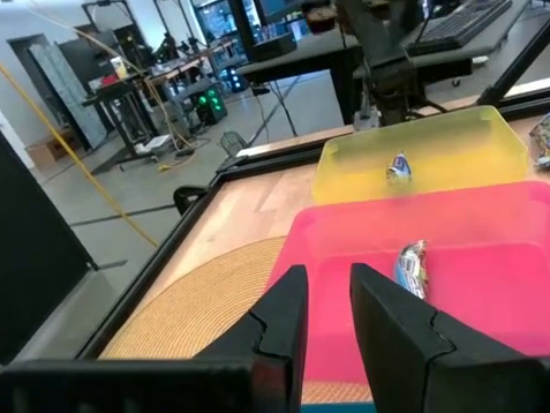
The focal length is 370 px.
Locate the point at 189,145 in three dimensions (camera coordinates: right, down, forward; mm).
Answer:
(-1068, -760, 4757)

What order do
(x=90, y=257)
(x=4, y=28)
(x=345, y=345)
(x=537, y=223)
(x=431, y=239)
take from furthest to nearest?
(x=4, y=28), (x=90, y=257), (x=431, y=239), (x=537, y=223), (x=345, y=345)

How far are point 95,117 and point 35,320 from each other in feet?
12.773

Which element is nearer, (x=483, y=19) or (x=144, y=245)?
(x=483, y=19)

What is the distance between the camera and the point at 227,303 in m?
0.454

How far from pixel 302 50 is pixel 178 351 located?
1.056m

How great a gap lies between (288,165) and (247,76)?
0.652 metres

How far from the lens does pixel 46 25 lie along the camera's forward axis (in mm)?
5065

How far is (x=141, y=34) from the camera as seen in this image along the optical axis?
15.891 feet

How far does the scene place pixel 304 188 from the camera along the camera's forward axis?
65.9 centimetres

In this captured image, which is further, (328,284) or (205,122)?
(205,122)

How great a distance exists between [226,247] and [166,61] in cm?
496.5

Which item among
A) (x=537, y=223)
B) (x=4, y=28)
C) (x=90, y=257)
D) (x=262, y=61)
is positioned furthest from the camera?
(x=4, y=28)

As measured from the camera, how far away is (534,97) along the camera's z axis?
63.5 centimetres

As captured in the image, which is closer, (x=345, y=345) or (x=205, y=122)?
(x=345, y=345)

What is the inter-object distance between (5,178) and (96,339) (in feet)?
7.813

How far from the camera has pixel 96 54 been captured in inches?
183.83

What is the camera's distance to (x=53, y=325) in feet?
7.597

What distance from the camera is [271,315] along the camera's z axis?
72 millimetres

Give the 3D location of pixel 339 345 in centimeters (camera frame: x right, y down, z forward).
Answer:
(4.8, 10.4, 27.6)

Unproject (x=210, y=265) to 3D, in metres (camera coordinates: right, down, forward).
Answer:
(-0.092, 0.086, 0.542)

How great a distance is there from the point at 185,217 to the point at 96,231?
3118 mm

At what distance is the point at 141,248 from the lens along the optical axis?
2.843 metres
